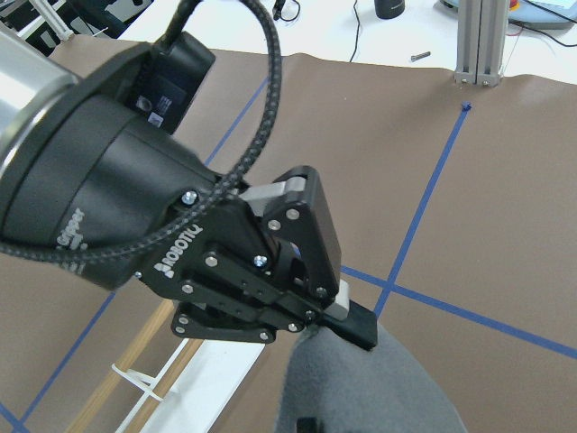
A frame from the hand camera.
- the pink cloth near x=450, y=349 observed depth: Not in frame
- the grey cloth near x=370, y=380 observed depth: 8.2 inches
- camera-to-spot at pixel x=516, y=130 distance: 24.1 inches
